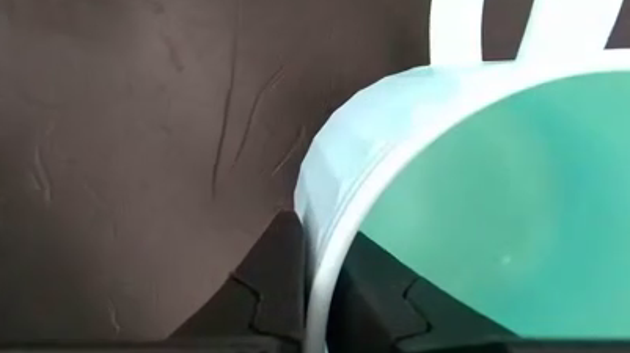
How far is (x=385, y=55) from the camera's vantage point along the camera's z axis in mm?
184

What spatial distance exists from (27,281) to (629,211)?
0.206 metres

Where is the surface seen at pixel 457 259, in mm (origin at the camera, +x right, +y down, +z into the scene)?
(40, 23, 149)

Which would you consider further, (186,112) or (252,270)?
(186,112)

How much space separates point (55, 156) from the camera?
19.1cm

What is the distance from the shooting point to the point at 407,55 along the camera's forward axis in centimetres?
18.4

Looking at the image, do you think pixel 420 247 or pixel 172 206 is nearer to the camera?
pixel 420 247

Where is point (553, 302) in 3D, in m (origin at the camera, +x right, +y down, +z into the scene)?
(0.062, 0.033, 0.140)

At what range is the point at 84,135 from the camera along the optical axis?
190 millimetres

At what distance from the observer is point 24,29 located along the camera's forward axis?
0.610ft

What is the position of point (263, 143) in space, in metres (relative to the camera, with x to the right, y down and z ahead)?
(-0.020, -0.012, 0.189)

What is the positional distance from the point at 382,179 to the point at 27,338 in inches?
7.45

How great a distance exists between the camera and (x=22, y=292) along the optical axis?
0.198 m

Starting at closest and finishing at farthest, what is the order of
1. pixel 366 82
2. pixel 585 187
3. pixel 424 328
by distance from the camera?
pixel 424 328 < pixel 585 187 < pixel 366 82

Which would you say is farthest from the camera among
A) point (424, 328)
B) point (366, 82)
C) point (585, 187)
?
point (366, 82)

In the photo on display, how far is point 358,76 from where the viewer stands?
0.608 ft

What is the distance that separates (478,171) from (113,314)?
0.147 m

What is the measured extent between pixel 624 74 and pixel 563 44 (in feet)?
0.039

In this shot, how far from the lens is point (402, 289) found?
73mm

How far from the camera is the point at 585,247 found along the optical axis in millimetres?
138

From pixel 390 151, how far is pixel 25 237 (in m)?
0.176

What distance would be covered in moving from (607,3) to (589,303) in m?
0.079

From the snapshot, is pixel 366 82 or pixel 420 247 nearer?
pixel 420 247
